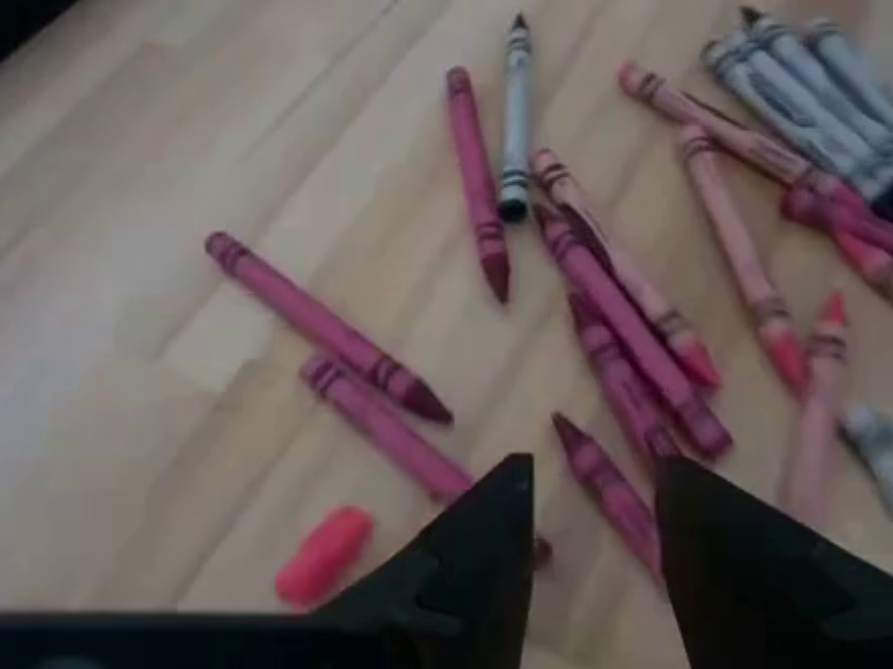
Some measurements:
**Question:** If this photo were flipped vertically, would the dark red crayon near (284,296) appear on the left or right side of the gripper?
a: right
b: left
**Answer:** b

**Question:** Nudging the dark red crayon near (284,296) so it sits nearer the image's vertical centre line means moving it which way, left or right?
a: left
b: right
**Answer:** b

**Question:** When the silvery grey crayon near (847,64) is dragged toward the photo's centre, which side of it trails, right or left?
a: right
b: left
**Answer:** a

